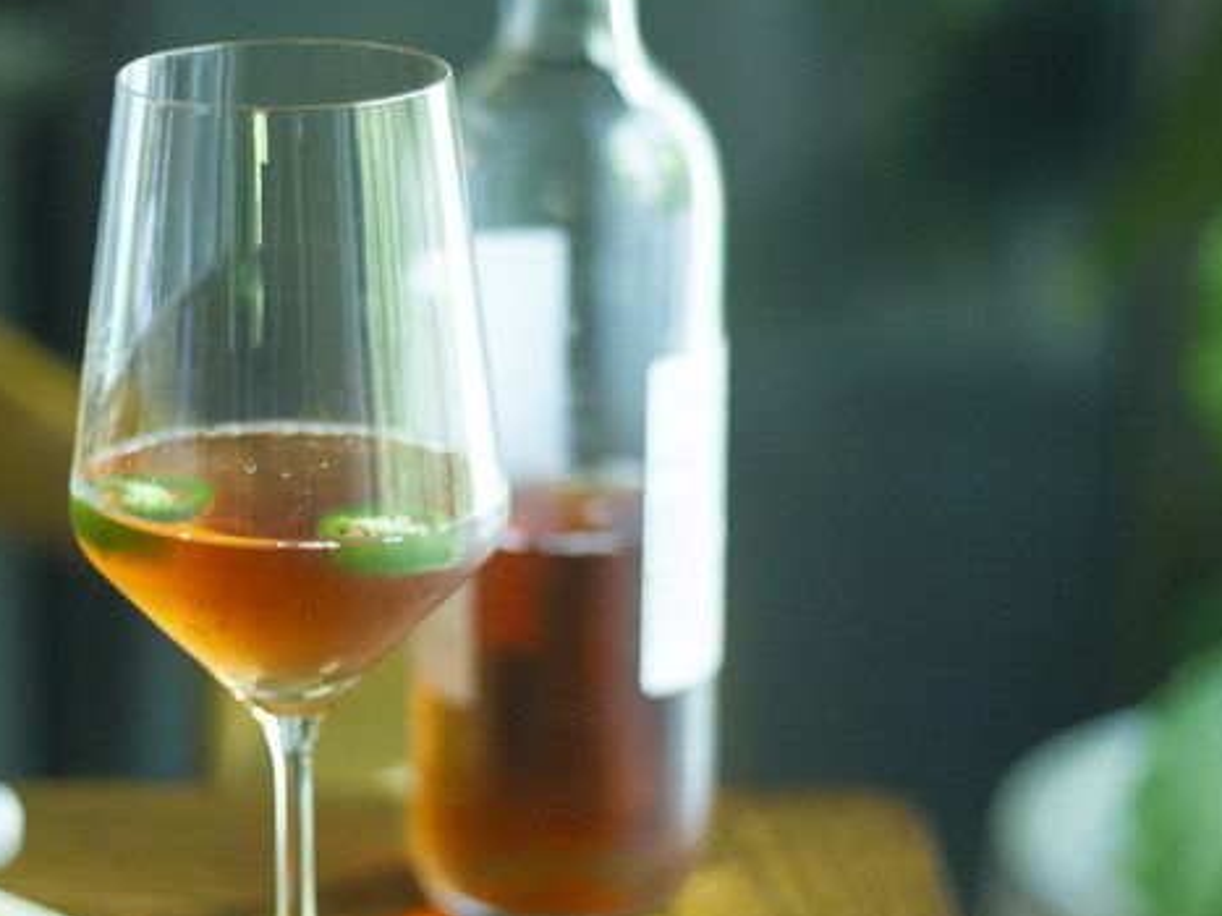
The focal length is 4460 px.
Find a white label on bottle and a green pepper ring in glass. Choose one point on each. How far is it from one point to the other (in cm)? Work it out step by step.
White label on bottle: at (684, 519), depth ≈ 109.9 cm
Green pepper ring in glass: at (137, 506), depth ≈ 94.2 cm
Offset across the image ≈ 13.0 cm
Depth offset = 109.9 - 94.2 = 15.7 cm
Distance = √(offset across the image² + depth offset²) = √(13.0² + 15.7²) = 20.4 cm
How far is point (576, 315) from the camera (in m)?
1.121
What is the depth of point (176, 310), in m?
0.926
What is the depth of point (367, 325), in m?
0.923
